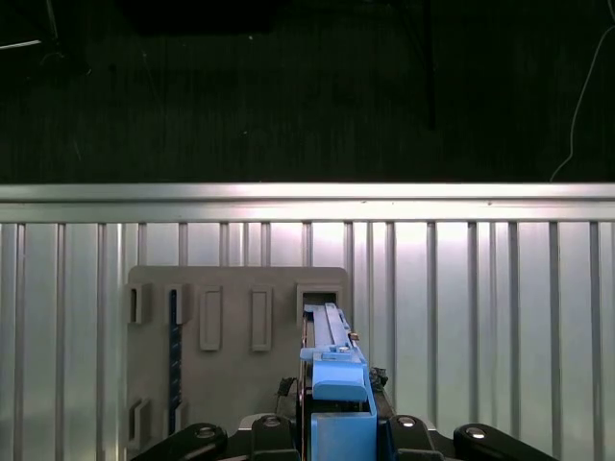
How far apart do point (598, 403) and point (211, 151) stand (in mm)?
1062

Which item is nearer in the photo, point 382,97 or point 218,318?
point 218,318

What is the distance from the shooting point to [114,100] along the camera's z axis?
1.163 meters

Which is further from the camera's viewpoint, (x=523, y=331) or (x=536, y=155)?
(x=536, y=155)

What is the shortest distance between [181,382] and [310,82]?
3.369ft

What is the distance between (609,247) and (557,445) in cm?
19.6

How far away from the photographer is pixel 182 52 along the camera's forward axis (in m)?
1.165

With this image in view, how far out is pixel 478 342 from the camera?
0.361 metres

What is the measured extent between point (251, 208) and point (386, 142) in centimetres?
88.9

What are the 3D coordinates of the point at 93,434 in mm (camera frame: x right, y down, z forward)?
(-201, 189, 357)

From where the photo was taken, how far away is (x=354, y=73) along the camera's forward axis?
1.170 metres

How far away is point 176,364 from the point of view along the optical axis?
34.0 cm

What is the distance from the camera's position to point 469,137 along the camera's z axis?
1.166 meters

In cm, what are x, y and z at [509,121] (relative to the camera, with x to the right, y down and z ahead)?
(63.2, -35.5, 117.2)

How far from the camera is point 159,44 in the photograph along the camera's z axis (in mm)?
1165

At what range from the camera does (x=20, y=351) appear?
1.179ft

